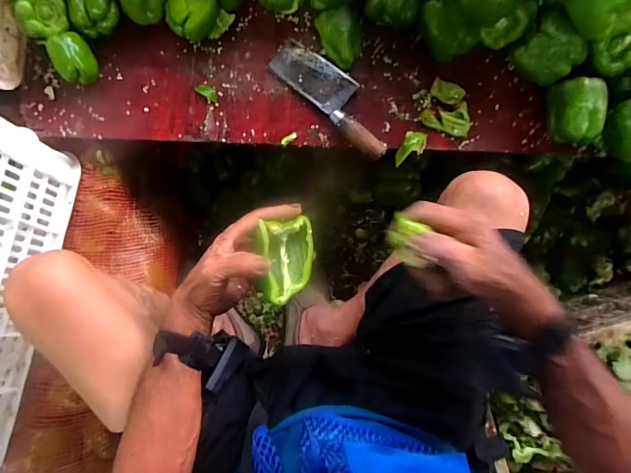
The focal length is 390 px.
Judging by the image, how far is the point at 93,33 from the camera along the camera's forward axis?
560 mm

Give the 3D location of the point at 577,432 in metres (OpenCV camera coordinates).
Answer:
(0.234, 0.177, 0.380)

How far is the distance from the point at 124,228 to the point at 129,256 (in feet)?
0.159

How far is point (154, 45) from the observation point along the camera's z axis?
0.579 metres

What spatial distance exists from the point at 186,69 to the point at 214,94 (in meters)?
0.060

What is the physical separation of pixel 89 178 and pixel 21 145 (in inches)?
4.89

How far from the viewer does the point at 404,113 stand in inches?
23.54

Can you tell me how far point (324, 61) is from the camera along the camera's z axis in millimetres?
586

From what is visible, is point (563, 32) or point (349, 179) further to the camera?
point (349, 179)

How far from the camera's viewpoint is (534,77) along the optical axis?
58.6cm

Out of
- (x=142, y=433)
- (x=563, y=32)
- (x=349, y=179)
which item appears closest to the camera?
(x=142, y=433)

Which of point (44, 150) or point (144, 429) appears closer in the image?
point (144, 429)

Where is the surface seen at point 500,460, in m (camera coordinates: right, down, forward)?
(0.244, 0.299, 0.553)

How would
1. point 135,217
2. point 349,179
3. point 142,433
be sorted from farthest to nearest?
point 349,179
point 135,217
point 142,433

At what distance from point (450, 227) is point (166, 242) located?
0.532m

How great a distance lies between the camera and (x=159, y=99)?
57.7cm

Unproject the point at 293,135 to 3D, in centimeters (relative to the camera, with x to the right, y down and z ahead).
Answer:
(-3.5, -14.9, 58.2)

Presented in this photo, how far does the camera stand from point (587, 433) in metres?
0.374

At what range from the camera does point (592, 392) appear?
14.52 inches

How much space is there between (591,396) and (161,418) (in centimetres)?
39.1

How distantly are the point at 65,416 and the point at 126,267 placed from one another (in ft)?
0.828

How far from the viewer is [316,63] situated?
23.04 inches
